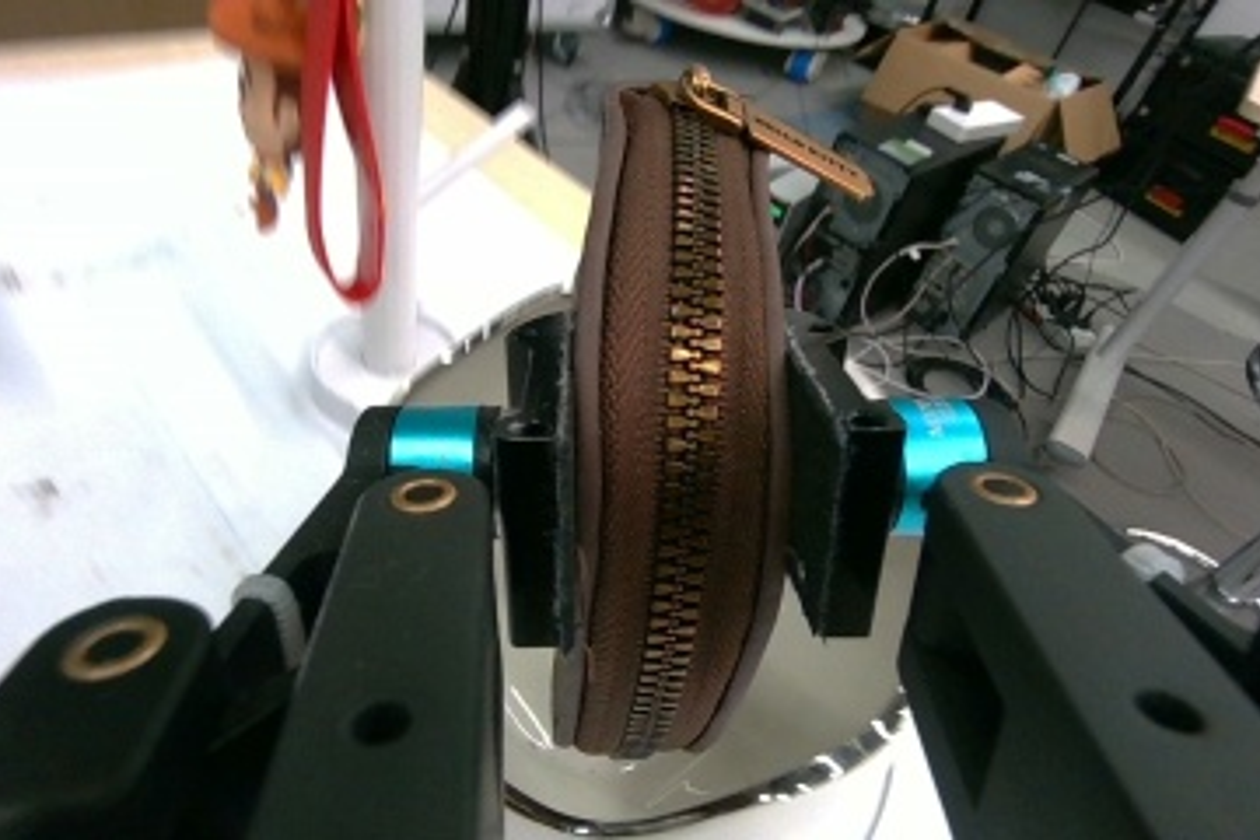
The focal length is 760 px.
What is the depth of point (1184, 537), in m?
1.304
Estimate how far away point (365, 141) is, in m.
0.213
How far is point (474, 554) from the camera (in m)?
0.066
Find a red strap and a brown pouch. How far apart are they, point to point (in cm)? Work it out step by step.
Red strap: pixel (334, 68), depth ≈ 19.4 cm
Brown pouch: pixel (677, 330), depth ≈ 9.6 cm
Difference across the image ≈ 11.2 cm
Depth difference = 19.4 − 9.6 = 9.8 cm
Total distance = √(difference across the image² + depth difference²) = √(11.2² + 9.8²) = 14.9 cm
